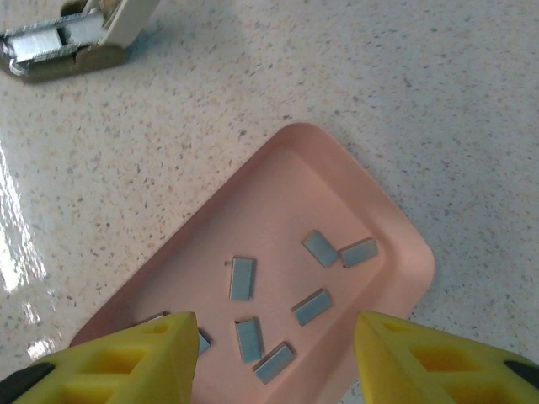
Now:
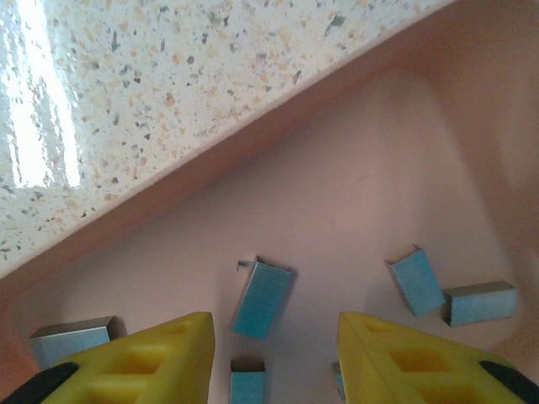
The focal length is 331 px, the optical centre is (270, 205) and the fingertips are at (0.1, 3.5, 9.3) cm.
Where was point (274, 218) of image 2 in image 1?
[237, 234]
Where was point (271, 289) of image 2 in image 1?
[245, 271]
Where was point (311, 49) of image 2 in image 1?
[233, 148]
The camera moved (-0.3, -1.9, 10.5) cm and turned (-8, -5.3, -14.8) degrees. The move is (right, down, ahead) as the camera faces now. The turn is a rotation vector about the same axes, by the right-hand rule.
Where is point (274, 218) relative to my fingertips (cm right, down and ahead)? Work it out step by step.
Match in image 1: (237, 234)
Lens distortion: small
With the camera's turn undone = (237, 234) rotated by (8, 5.3, 14.8) degrees = (267, 183)
Shift in y = 183 - 218 = -35 px
Pixels from centre = 183 - 205 = -22 px
Depth = (focal length * move down - pixels from centre * move ahead) / shift = (331 * (-1.9) - (-22) * 10.5) / (-35) = (-628.9 - (-231)) / (-35) = -397.9 / (-35) = 11.4 cm
Right of the camera = (x - centre x) * depth / focal length = (274 - 270) * 11.4 / 331 = 0.1 cm
Down from the camera = (y - centre y) * depth / focal length = (218 - 205) * 11.4 / 331 = 0.4 cm
From the fingertips = (right, down, depth) - fingertips = (0.1, 0.4, 11.4) - (0.1, 3.5, 9.3) = (0.0, -3.1, 2.1) cm
Between the fingers? no
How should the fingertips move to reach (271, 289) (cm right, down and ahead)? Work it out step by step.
Match in image 1: (245, 271)
Lens distortion: small
With the camera's turn undone = (245, 271) rotated by (8, 5.3, 14.8) degrees = (266, 220)
Shift in y = 220 - 289 = -69 px
Pixels from centre = 220 - 205 = 15 px
Depth = (focal length * move down - pixels from centre * move ahead) / shift = (331 * (-1.9) - 15 * 10.5) / (-69) = (-628.9 - 157.5) / (-69) = -786.4 / (-69) = 11.4 cm
Right of the camera = (x - centre x) * depth / focal length = (271 - 270) * 11.4 / 331 = 0.0 cm
Down from the camera = (y - centre y) * depth / focal length = (289 - 205) * 11.4 / 331 = 2.9 cm
From the fingertips = (right, down, depth) - fingertips = (0.0, 2.9, 11.4) - (0.1, 3.5, 9.3) = (-0.1, -0.6, 2.1) cm
Between the fingers? no
